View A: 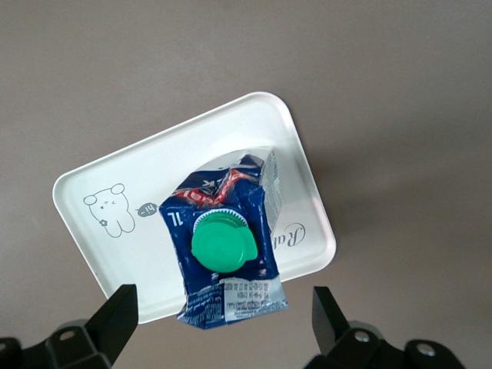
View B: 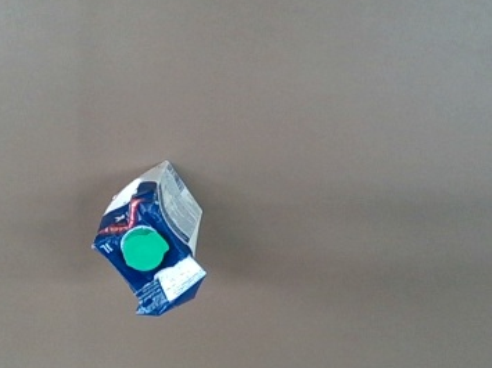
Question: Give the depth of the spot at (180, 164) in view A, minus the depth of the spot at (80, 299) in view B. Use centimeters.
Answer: -24.4 centimeters

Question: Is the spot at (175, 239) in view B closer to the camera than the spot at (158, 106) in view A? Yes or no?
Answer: No

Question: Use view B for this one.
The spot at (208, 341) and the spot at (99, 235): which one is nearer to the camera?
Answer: The spot at (99, 235)

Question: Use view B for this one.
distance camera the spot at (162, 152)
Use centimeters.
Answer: 57.3 centimeters

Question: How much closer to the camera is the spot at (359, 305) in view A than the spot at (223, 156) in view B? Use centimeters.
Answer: 20.7 centimeters

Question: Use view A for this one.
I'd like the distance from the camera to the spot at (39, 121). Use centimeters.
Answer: 36.1 centimeters

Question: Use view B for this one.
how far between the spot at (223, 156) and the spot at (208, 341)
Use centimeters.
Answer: 21.9 centimeters

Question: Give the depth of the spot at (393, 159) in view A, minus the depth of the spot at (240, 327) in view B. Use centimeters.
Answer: -29.5 centimeters

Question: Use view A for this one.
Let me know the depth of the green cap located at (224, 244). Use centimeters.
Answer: 15.4 centimeters

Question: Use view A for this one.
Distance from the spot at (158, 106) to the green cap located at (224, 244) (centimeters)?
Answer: 24.1 centimeters

